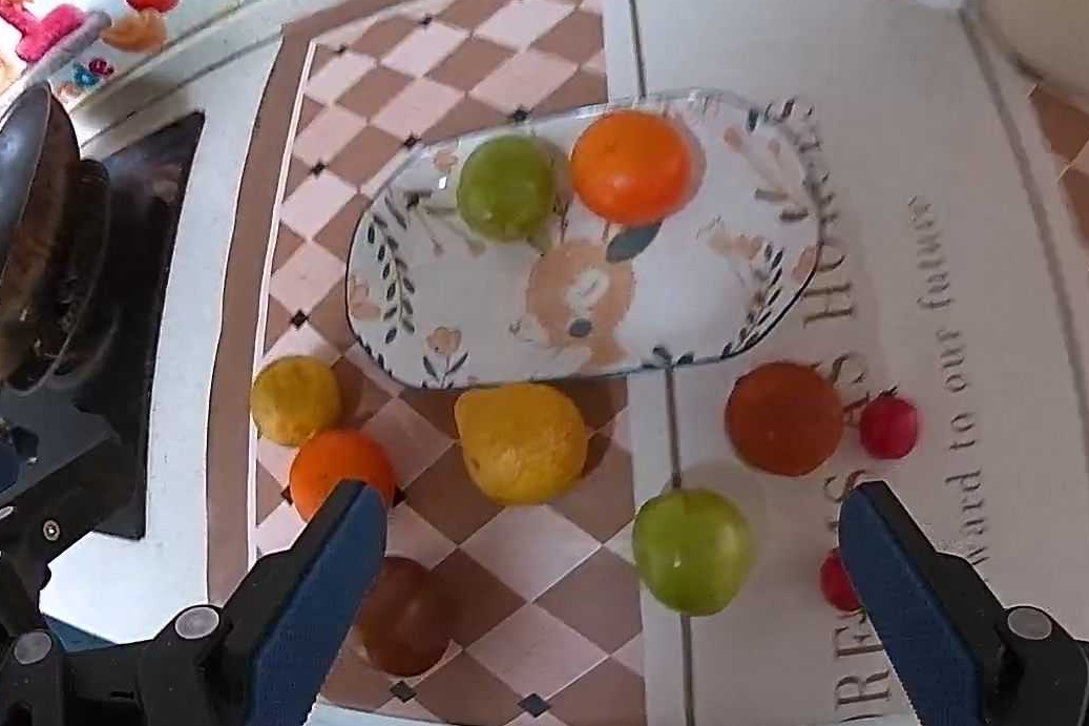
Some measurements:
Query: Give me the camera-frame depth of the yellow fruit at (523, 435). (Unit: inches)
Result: approximately 11.5 in
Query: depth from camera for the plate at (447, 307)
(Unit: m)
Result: approximately 0.375 m
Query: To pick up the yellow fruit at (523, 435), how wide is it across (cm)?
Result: approximately 6.1 cm
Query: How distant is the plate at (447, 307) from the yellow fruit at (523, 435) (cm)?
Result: approximately 11.7 cm
